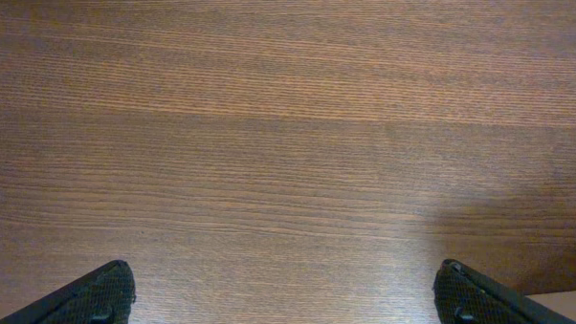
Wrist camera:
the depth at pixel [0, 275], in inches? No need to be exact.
11 in.
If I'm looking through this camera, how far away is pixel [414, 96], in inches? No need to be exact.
Looks like 11 in.
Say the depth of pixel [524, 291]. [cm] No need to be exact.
Maybe 28 cm.
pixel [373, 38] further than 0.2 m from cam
yes
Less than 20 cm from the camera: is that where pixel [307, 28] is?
no
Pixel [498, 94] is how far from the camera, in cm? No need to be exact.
Roughly 27 cm.
